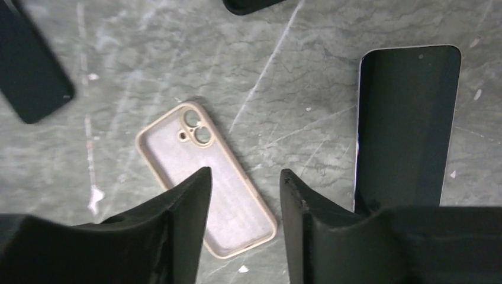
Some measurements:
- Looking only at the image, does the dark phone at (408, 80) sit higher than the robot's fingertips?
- Yes
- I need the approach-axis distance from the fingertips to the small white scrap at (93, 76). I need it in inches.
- Around 4.7 in
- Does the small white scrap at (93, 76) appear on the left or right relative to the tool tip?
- Left
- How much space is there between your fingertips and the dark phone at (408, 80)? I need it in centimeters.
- Around 14.6 cm
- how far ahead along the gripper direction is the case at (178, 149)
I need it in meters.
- Around 0.071 m
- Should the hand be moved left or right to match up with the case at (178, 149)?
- Left
